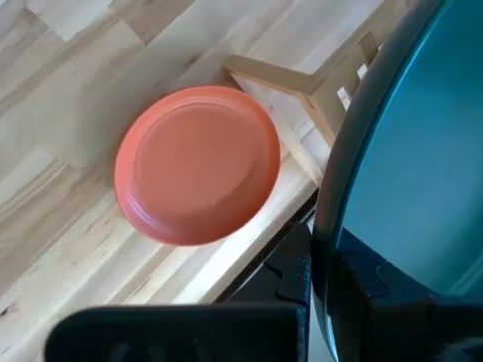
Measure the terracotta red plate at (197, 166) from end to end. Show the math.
True size ≈ 19.4 cm
Edges: (116, 165), (279, 165)
Size in the image = 279 − 116 = 163 px
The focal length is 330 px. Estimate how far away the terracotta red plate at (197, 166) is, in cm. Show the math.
Distance from the camera = focal length × true size / size in the image = 330 × 19.4 / 163 = 39.3 cm
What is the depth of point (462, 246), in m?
0.181
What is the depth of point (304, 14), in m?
0.399
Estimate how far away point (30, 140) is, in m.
0.295
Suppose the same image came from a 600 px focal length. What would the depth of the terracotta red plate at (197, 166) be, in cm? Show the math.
Distance from the camera = focal length × true size / size in the image = 600 × 19.4 / 163 = 71.4 cm
